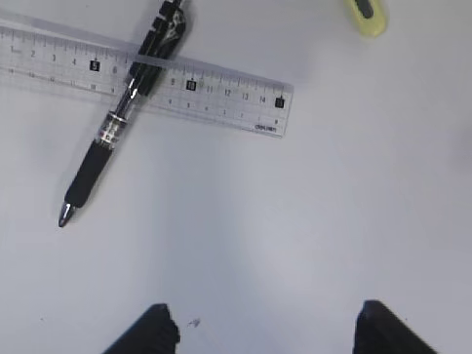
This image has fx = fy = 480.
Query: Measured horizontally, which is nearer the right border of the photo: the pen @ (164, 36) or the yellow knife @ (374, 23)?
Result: The yellow knife.
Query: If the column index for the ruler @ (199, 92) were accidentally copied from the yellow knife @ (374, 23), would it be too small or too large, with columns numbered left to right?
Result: Too large.
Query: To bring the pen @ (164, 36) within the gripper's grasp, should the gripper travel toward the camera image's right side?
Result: No.
